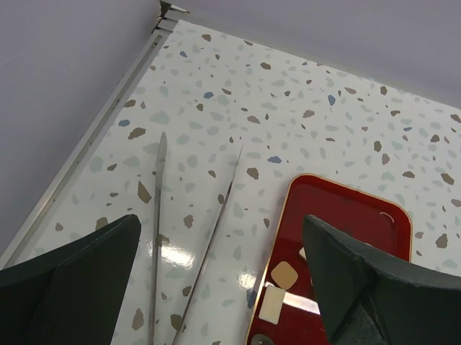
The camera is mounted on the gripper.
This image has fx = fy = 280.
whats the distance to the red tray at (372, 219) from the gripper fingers About 30 cm
